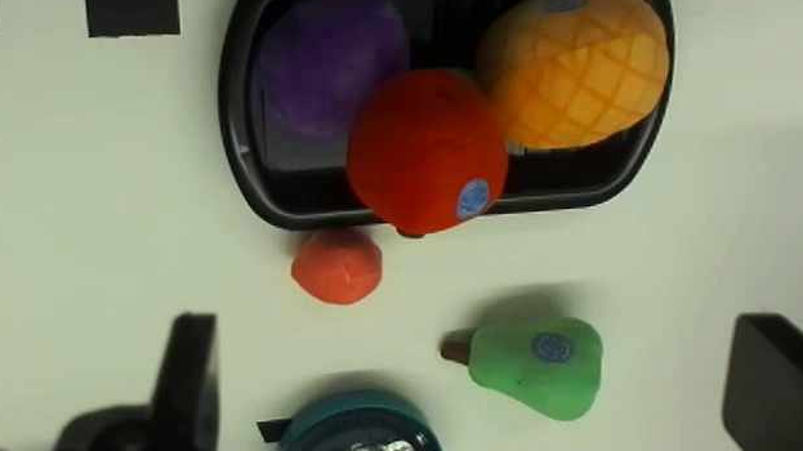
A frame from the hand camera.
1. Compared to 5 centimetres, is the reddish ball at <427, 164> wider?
yes
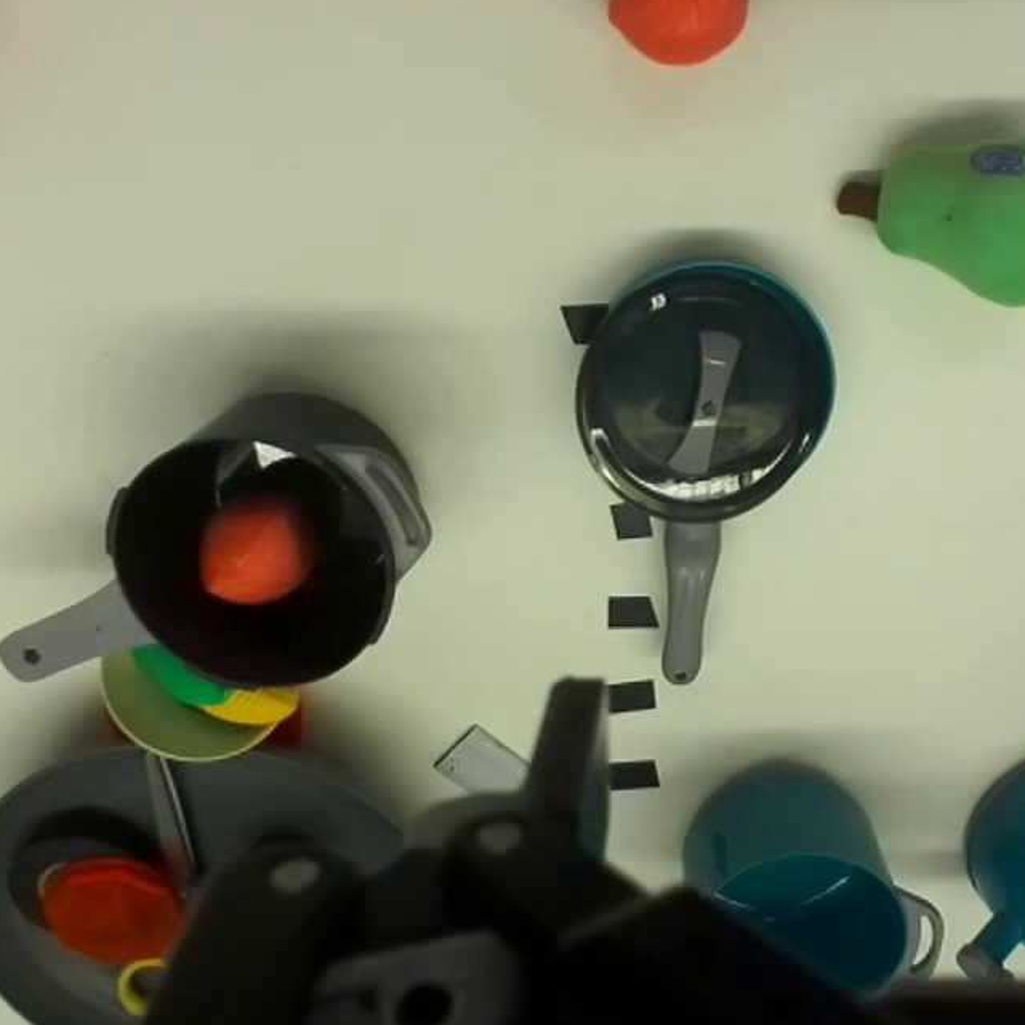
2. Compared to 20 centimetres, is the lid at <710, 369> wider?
no
